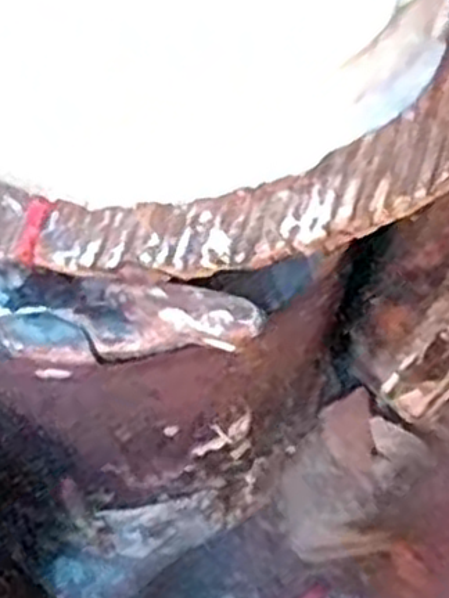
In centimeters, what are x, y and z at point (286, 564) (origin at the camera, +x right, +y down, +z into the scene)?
(8.0, 34.4, 127.5)

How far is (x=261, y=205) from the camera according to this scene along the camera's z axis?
0.54 metres

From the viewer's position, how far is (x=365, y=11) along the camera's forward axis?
548mm

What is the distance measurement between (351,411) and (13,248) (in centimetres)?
49.7

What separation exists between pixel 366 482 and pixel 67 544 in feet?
0.93

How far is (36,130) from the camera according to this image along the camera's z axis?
548mm

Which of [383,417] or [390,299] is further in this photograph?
[383,417]

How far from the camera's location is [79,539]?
32.24 inches

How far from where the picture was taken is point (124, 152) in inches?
21.55

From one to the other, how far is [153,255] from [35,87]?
0.419 ft

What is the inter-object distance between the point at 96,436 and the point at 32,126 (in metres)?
0.20

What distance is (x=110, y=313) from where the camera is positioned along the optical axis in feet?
1.79

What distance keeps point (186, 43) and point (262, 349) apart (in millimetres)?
189

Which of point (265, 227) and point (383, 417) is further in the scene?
point (383, 417)

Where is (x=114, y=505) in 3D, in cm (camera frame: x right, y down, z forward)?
(-8.3, 15.5, 72.9)

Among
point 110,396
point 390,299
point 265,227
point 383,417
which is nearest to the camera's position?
point 265,227

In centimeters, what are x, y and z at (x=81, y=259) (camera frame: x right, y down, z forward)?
(-7.9, -2.2, 53.0)

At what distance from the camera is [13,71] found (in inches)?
22.10

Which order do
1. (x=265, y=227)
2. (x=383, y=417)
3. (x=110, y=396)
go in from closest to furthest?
(x=265, y=227) < (x=110, y=396) < (x=383, y=417)

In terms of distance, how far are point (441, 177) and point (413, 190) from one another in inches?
0.69

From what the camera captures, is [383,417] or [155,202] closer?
[155,202]

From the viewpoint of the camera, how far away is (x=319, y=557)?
1.08 m

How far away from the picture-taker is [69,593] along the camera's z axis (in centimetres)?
83.7
